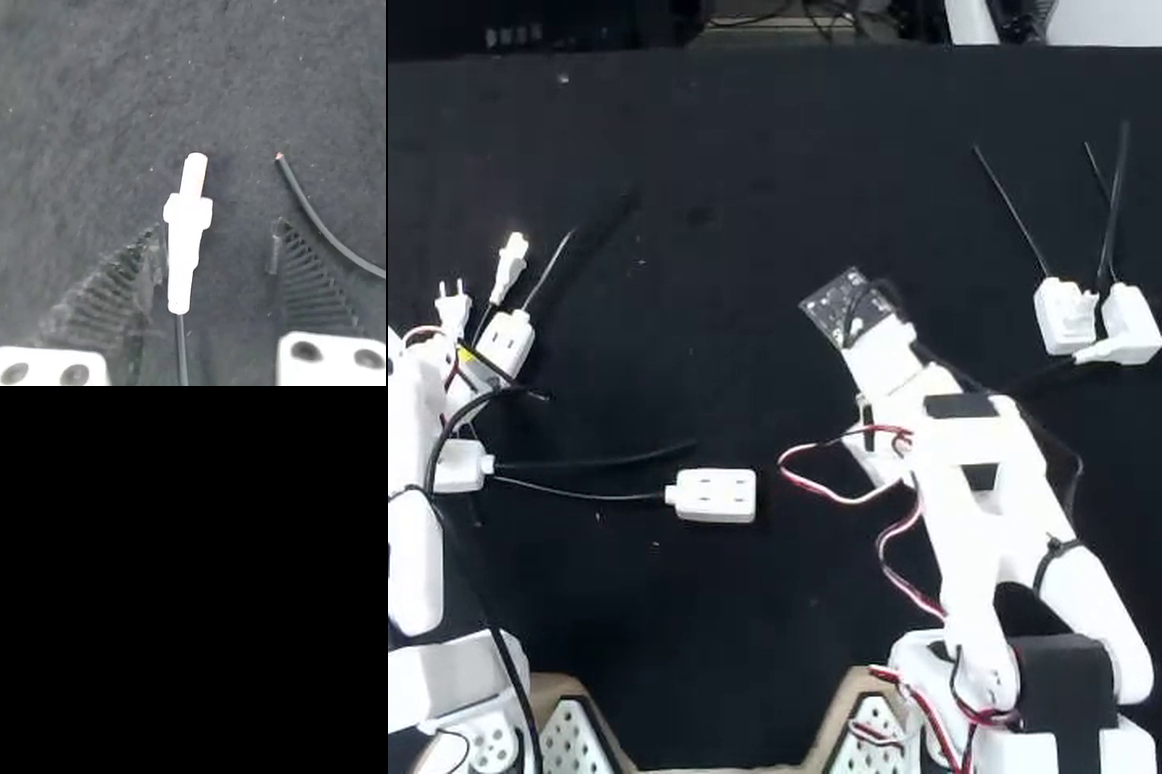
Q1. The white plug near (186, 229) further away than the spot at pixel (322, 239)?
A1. no

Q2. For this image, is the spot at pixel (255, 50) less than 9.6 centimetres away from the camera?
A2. no

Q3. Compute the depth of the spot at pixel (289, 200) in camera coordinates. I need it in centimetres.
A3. approx. 13.4 centimetres

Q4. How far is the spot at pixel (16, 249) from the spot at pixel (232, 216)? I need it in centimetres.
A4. approx. 7.5 centimetres

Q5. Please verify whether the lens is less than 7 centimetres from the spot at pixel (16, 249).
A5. no

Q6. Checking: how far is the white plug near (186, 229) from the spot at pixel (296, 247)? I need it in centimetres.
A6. approx. 3.5 centimetres

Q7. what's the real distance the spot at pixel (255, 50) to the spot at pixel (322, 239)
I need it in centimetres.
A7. approx. 7.4 centimetres

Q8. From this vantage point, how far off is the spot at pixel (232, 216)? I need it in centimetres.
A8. approx. 13.2 centimetres

